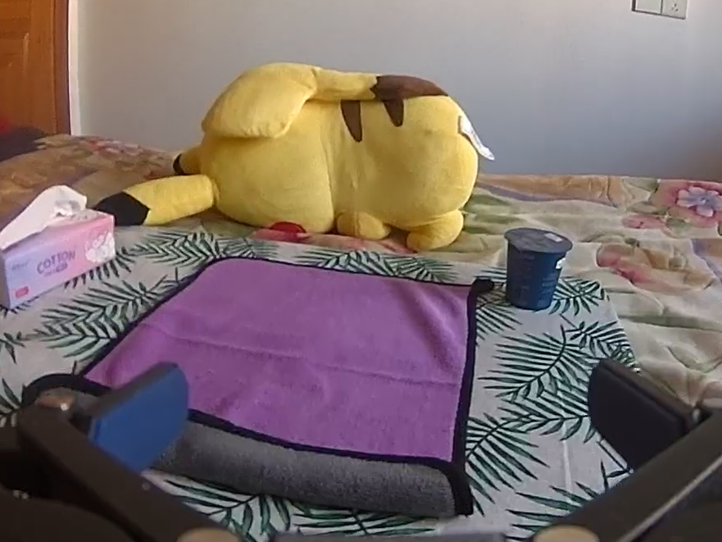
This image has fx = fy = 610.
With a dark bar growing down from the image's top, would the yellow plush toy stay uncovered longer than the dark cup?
no
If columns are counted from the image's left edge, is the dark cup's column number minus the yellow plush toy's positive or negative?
positive
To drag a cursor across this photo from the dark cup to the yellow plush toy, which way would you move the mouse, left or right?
left
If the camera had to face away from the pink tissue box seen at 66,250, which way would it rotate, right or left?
right
